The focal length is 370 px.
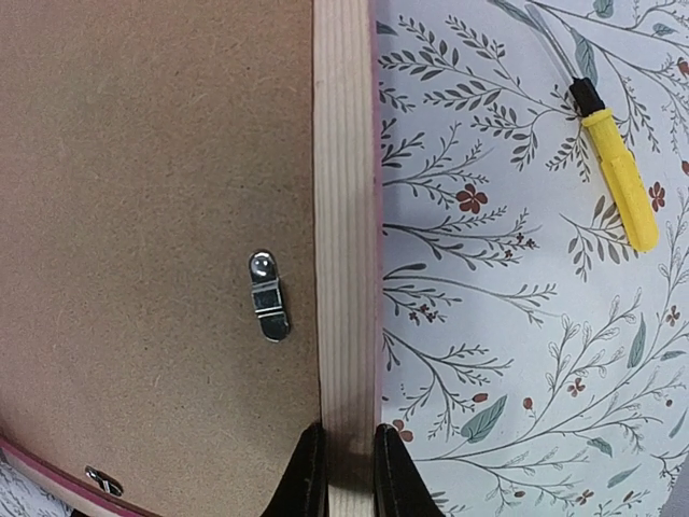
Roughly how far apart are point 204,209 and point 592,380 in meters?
0.23

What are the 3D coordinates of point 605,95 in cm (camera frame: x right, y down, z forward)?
(14.7, -9.2, 15.9)

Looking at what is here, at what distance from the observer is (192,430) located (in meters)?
0.15

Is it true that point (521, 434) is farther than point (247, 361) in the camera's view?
Yes

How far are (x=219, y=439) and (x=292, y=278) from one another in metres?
0.08

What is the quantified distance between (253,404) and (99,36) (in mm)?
209

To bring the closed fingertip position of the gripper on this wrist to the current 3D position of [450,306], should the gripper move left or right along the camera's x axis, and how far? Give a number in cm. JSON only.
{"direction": "right", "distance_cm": 4.9}

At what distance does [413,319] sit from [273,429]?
0.268 ft

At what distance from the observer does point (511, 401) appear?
176 mm

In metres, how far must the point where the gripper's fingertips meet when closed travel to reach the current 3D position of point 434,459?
0.12

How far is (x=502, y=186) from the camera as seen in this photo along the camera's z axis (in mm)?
165

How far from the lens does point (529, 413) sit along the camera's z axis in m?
0.18

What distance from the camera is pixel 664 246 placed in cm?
16.6

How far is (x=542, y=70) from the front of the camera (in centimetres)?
15.8

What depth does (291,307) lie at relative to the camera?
0.449 ft

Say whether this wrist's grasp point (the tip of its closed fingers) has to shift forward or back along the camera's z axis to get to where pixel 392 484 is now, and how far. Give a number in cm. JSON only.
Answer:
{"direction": "back", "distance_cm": 3.0}

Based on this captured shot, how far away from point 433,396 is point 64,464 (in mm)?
247

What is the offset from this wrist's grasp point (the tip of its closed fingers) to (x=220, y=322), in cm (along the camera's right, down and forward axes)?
(-5.3, -2.5, 4.8)

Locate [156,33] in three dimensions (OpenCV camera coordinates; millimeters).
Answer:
(-94, -110, 142)

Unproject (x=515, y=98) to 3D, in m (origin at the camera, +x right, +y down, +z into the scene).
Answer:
(0.085, -0.080, 0.160)

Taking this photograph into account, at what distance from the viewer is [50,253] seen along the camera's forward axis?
0.15 meters

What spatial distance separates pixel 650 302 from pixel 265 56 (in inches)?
9.80

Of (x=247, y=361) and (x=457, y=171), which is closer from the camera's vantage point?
(x=247, y=361)

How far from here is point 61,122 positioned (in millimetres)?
151

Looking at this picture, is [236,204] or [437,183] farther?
[437,183]
